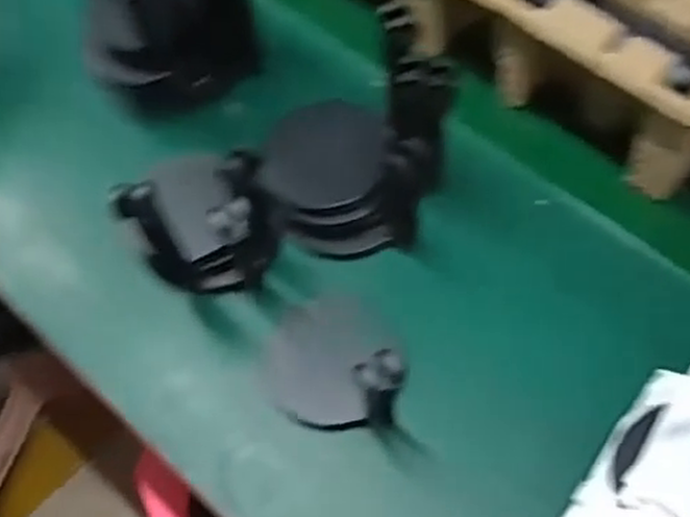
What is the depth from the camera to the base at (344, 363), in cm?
56.7
